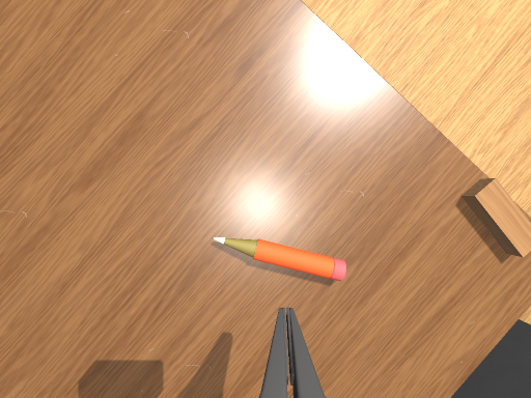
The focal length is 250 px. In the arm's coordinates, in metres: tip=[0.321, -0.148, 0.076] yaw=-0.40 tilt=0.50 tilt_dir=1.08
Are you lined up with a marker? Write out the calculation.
Marker: pixel (288, 257)
Going straight down, the gripper lands at: (273, 264)
Gap right in the picture ≈ 0.011 m
Gap up in the picture ≈ 0.010 m
Picture right, in the arm's axes = (cos(yaw), sin(yaw)) = (cos(-0.40), sin(-0.40)) = (0.921, -0.389)
Picture up, in the arm's axes = (-sin(yaw), cos(yaw)) = (0.389, 0.921)
Move = gap right · picture right + gap up · picture up = 0.011 · (0.921, -0.389) + 0.010 · (0.389, 0.921) = (0.014, 0.005) m
Goal = tip + move = (0.321, -0.148) + (0.014, 0.005) = (0.335, -0.143) m
Distance to move = √(0.014² + 0.005²) = 0.015 m
Lined up (within 0.02 m)? 0.015 < 0.02, so yes
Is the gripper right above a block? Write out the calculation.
Block: pixel (500, 216)
Going straight down, the gripper lands at: (273, 264)
Gap right in the picture ≈ 0.189 m
Gap up in the picture ≈ 0.046 m
Picture right, in the arm's axes = (cos(yaw), sin(yaw)) = (cos(-0.40), sin(-0.40)) = (0.921, -0.389)
Picture up, in the arm's axes = (-sin(yaw), cos(yaw)) = (0.389, 0.921)
Move = gap right · picture right + gap up · picture up = 0.189 · (0.921, -0.389) + 0.046 · (0.389, 0.921) = (0.192, -0.031) m
Goal = tip + move = (0.321, -0.148) + (0.192, -0.031) = (0.513, -0.179) m
Distance to move = √(0.192² + (-0.031)²) = 0.194 m
Lined up (within 0.02 m)? 0.194 ≥ 0.02, so no
